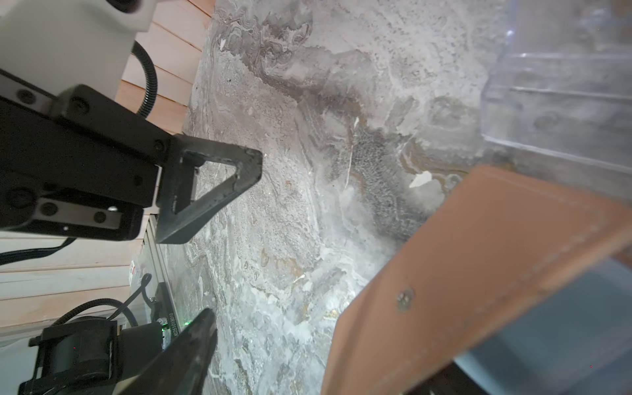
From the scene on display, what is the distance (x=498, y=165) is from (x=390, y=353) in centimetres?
9.6

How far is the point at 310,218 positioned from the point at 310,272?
40mm

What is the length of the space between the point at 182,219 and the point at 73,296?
68.0cm

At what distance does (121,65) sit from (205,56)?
0.37m

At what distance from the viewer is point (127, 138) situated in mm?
115

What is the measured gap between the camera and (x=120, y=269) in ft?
1.87

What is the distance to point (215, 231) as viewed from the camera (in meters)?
0.30

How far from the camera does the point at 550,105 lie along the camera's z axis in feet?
0.31

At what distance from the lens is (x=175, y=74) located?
45.4 cm

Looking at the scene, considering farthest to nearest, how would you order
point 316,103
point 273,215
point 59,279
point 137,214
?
point 59,279 → point 273,215 → point 316,103 → point 137,214

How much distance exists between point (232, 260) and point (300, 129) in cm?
16.1

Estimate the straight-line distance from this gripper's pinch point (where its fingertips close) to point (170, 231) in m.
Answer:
0.08

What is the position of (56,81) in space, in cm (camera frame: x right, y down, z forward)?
(-10.6, -4.6, 9.5)

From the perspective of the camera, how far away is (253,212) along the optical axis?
0.795ft

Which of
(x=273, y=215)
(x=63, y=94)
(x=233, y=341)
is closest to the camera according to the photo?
(x=63, y=94)

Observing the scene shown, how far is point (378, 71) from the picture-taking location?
0.16 m

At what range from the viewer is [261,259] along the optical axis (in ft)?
0.73

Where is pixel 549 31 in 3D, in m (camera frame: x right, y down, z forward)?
(0.110, -0.068, 0.098)

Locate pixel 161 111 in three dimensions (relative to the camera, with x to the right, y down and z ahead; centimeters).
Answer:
(-29.8, -16.4, 46.6)

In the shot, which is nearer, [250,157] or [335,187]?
[250,157]

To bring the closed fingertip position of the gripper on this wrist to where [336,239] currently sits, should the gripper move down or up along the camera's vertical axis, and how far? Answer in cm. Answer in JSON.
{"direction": "up", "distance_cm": 2.0}

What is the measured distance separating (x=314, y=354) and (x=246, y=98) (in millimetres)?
270

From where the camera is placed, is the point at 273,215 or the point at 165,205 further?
the point at 273,215

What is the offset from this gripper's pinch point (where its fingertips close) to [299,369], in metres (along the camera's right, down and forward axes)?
(-0.004, 0.077, 0.078)

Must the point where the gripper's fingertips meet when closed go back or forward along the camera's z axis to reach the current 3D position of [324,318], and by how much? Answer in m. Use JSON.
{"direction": "forward", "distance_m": 0.067}

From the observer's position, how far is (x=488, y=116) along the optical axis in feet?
0.36

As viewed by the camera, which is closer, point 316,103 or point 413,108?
point 413,108
